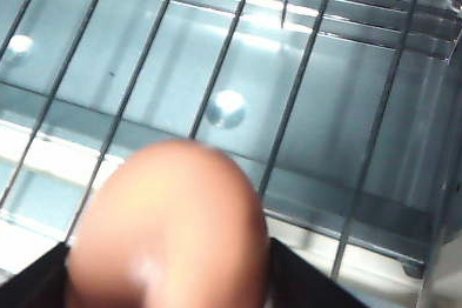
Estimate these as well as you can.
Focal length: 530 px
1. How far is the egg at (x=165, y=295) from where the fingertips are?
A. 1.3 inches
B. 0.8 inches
A
